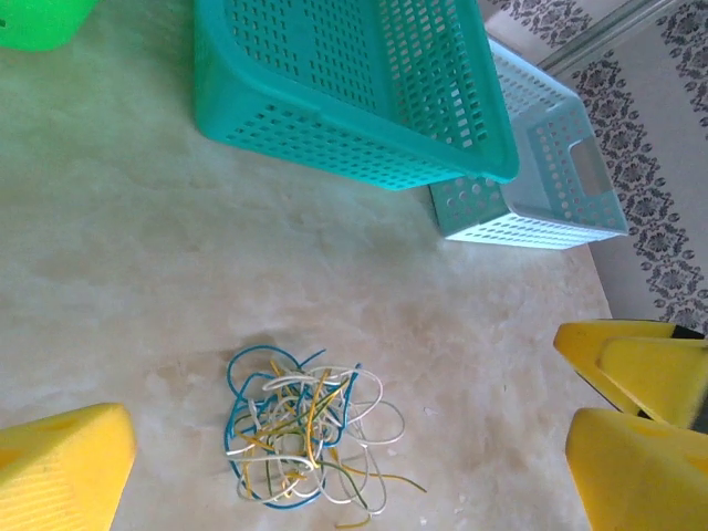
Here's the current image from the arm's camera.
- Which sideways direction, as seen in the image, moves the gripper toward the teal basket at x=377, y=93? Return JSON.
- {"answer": "right"}
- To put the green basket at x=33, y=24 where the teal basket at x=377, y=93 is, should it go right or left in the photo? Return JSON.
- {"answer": "right"}
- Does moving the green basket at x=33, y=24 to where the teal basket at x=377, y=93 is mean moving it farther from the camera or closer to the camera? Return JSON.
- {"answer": "farther"}
